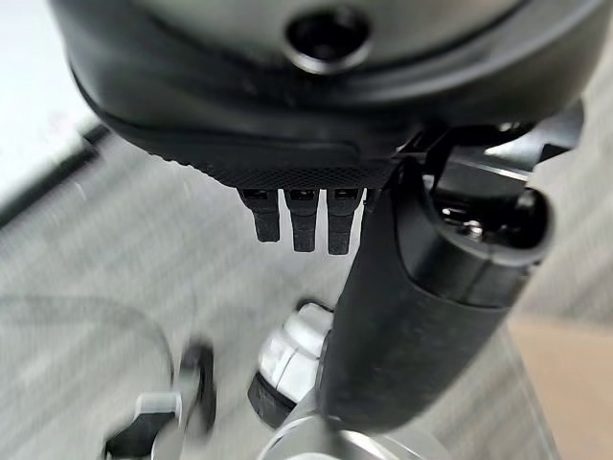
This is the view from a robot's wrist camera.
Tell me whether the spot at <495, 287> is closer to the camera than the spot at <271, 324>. yes
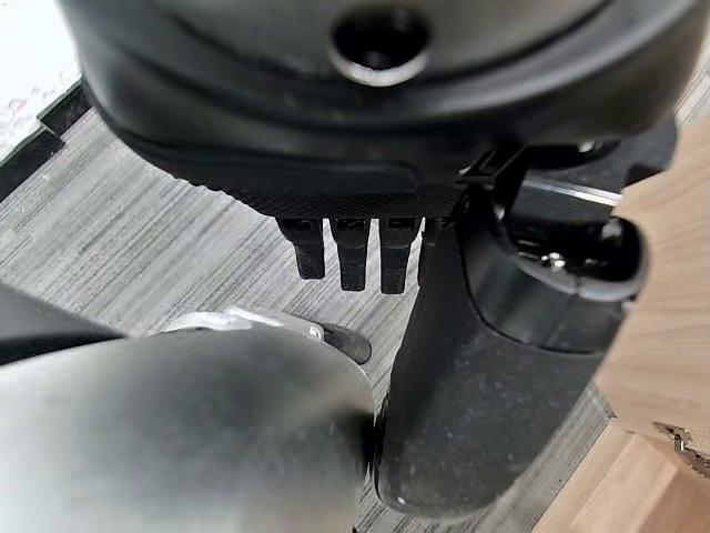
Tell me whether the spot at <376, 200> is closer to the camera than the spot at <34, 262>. yes
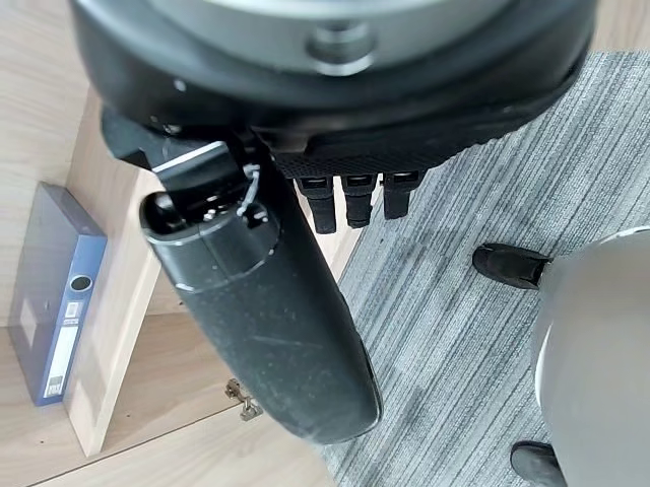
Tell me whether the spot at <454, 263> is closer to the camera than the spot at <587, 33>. no
